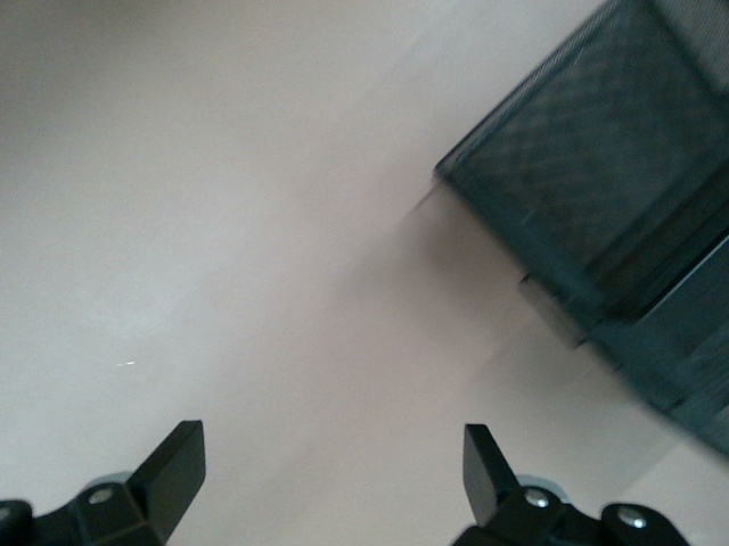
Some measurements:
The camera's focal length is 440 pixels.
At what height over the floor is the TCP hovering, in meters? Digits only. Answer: 0.245
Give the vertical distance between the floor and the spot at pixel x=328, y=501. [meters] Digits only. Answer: 0.000
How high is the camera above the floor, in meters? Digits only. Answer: 0.399
